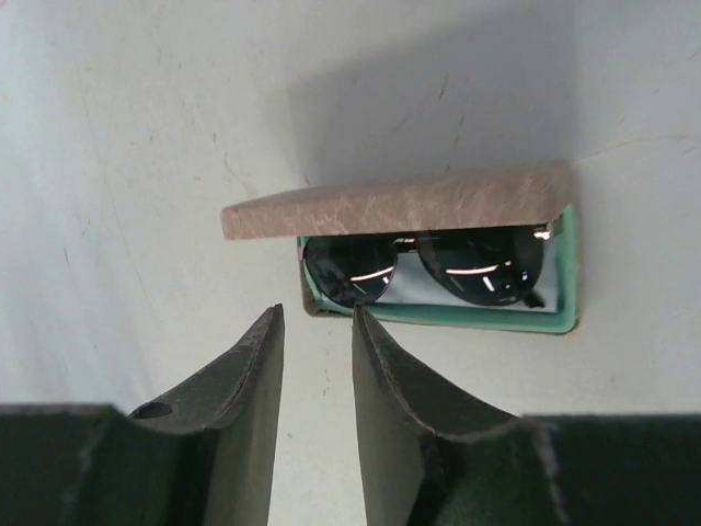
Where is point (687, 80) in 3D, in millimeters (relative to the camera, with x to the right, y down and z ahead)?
(139, -75, 202)

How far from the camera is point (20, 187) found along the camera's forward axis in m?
0.514

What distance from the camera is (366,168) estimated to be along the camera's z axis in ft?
0.935

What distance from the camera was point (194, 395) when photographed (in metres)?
0.078

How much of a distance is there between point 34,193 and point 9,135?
0.248 feet

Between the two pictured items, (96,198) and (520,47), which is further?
(96,198)

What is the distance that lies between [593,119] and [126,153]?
1.173ft

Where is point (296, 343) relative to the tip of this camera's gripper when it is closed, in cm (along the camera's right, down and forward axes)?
(-2.9, 4.1, 19.2)

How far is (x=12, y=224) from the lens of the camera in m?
0.539

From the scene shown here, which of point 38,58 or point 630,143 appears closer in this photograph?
point 630,143

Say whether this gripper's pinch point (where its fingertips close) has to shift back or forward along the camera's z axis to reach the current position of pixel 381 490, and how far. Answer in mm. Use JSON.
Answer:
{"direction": "back", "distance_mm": 69}

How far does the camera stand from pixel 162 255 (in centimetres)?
40.1

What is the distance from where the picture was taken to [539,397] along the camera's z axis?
0.258m

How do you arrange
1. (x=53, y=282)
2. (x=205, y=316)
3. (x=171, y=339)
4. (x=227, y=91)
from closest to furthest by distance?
(x=227, y=91) → (x=205, y=316) → (x=171, y=339) → (x=53, y=282)

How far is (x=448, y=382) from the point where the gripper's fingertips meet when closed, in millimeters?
68

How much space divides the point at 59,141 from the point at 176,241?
19.0 cm

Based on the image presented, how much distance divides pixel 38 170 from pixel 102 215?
0.121 metres

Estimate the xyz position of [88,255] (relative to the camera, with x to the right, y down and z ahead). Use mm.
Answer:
(-268, -7, 465)

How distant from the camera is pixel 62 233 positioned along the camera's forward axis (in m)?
0.483

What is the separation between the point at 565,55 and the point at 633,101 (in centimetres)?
3.6

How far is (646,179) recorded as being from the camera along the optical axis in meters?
0.216

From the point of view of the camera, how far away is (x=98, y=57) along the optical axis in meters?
0.396

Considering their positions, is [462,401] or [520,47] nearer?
[462,401]

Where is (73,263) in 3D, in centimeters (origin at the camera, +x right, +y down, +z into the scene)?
(-29.4, 0.1, 48.2)

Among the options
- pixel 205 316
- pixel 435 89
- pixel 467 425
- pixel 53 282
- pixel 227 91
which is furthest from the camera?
pixel 53 282

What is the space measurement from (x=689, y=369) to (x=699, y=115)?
0.365 feet

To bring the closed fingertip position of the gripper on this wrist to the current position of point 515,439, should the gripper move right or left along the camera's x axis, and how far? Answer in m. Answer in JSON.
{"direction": "right", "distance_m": 0.023}
